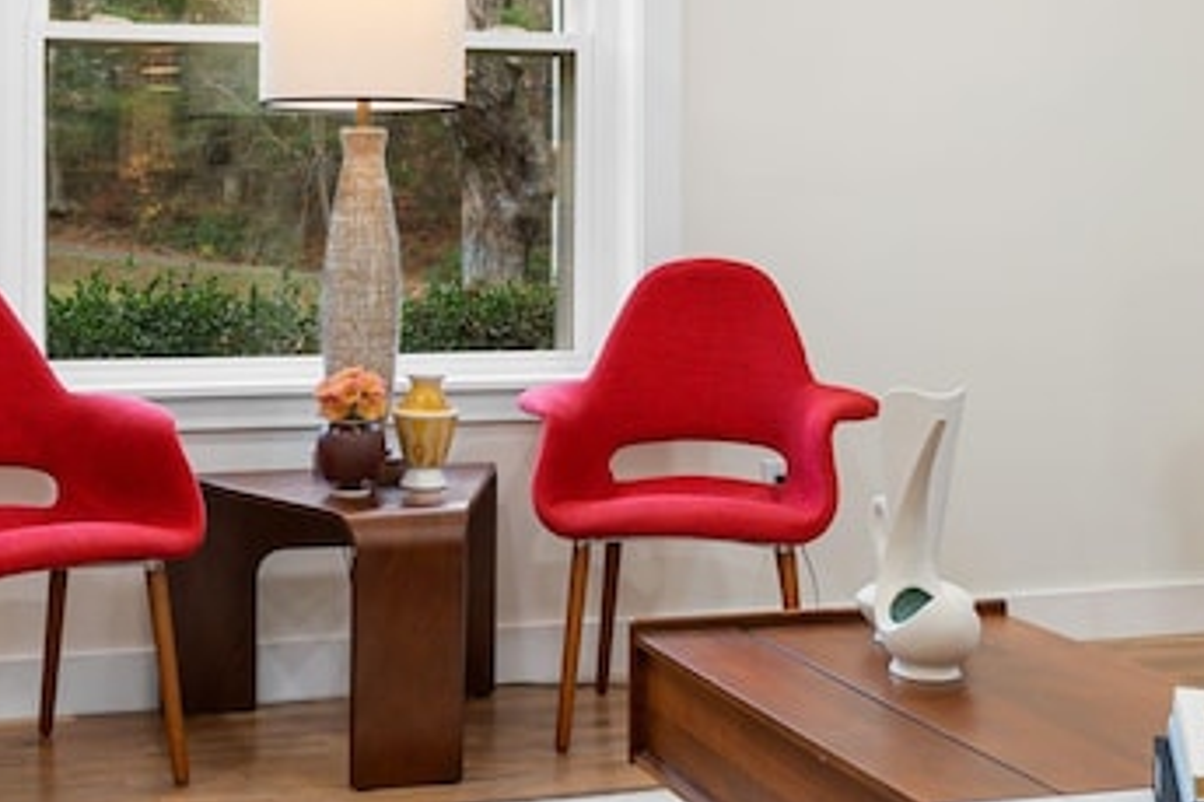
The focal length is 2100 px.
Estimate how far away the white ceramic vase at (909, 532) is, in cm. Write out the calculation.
Endpoints: (901, 390), (924, 684)
True span ~ 38.1 cm
Span in pixels = sqrt((924 - 901)**2 + (684 - 390)**2) = 295 px
Depth = focal length * true span / span in pixels = 2100 * 38.1 / 295 = 271.2 cm
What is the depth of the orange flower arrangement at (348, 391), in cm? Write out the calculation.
Endpoints: (315, 393), (390, 393)
True span ~ 13.9 cm
Span in pixels = 390 - 315 = 75 px
Depth = focal length * true span / span in pixels = 2100 * 13.9 / 75 = 389.2 cm
